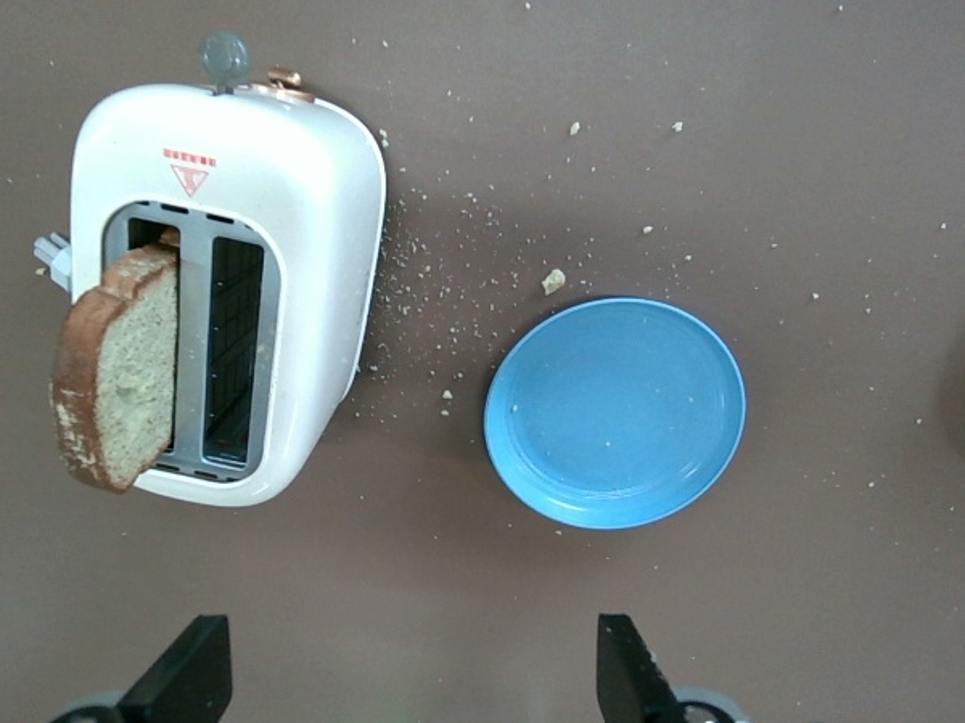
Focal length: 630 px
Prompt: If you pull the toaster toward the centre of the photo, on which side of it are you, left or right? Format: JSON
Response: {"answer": "right"}

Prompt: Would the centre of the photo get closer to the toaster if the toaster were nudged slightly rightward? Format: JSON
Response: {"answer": "yes"}

